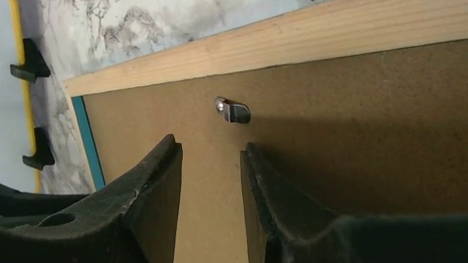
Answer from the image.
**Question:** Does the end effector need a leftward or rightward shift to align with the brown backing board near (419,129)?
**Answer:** The answer is right.

